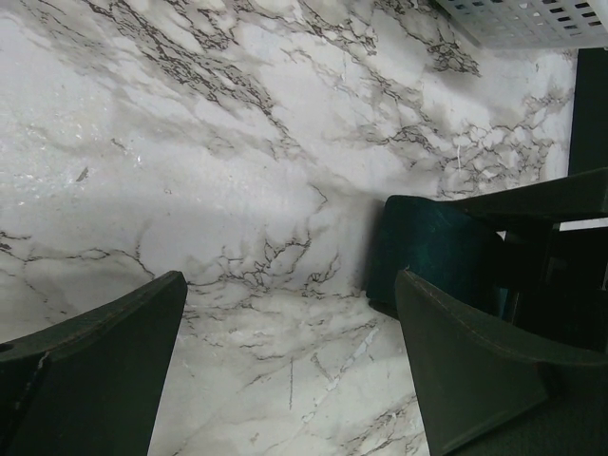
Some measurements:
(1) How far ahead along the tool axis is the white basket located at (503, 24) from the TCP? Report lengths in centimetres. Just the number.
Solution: 19.2
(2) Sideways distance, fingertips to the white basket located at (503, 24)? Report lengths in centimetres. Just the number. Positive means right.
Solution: 14.3
